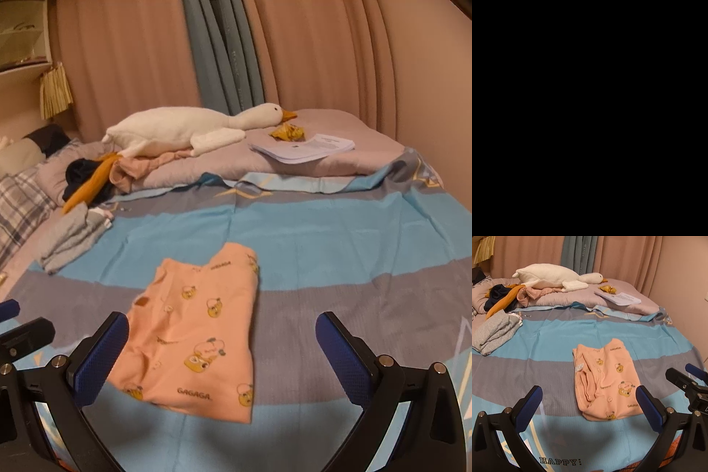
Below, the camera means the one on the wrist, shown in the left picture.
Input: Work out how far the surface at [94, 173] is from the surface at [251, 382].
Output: roughly 79.6cm
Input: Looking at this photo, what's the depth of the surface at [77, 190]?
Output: 70.1cm.
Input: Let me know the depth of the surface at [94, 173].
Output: 66.6cm.
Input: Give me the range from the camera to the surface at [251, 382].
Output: About 19.7cm from the camera.
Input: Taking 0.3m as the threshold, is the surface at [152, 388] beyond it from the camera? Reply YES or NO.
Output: NO
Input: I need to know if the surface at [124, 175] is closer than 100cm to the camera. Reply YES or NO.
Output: YES
